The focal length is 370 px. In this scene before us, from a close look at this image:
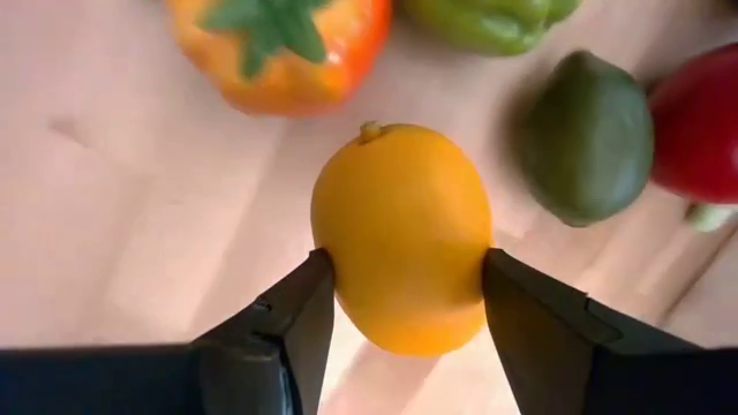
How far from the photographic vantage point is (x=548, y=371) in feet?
0.23

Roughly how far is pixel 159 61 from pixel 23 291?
0.14m

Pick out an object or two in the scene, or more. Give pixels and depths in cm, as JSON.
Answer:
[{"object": "orange pepper", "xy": [277, 46], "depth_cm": 11.6}]

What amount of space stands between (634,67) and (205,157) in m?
0.22

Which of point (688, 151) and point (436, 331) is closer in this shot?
point (436, 331)

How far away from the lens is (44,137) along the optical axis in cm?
17.4

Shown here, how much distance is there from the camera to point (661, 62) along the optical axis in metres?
0.19

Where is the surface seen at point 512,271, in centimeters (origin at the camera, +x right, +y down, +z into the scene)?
(3.4, 1.5, 8.9)

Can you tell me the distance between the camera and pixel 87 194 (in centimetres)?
18.3

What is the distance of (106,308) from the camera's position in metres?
0.20

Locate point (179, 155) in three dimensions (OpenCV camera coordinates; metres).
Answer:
(-0.091, -0.026, 0.181)

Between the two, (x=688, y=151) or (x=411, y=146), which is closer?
(x=411, y=146)

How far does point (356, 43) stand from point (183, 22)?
5.5cm

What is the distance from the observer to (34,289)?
0.638ft

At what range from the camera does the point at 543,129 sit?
0.16m

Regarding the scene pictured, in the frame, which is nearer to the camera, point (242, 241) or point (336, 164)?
point (336, 164)

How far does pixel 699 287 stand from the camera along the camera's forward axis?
0.733ft
